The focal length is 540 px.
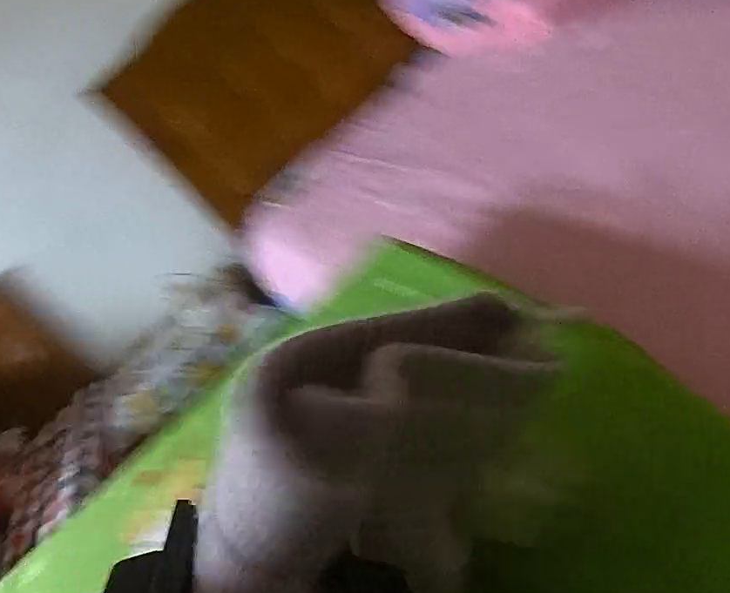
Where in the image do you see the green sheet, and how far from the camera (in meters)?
(684, 506), 0.182 meters

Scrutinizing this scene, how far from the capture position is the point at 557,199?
1.914ft

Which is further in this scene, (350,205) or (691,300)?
(350,205)

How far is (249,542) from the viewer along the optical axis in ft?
0.280

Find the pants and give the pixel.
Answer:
[300,471]

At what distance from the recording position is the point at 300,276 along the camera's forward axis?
0.925 metres

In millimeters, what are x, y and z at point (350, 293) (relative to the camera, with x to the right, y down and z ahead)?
(-13, -2, 493)

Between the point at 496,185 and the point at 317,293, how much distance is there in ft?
1.080

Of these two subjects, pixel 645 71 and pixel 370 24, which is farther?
pixel 370 24

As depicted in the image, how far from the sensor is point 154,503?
41.8 cm

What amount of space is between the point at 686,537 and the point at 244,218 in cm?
139.9

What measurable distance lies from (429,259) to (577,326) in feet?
0.545

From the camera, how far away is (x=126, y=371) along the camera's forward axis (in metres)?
1.419

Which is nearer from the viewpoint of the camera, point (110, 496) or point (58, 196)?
point (110, 496)

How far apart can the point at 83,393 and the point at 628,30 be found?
66.22 inches

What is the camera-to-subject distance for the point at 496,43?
1118mm

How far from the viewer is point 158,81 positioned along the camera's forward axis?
4.311 ft

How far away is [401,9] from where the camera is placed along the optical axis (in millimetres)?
1315

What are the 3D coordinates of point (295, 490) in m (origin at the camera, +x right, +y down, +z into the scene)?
(-0.011, 0.033, 0.086)
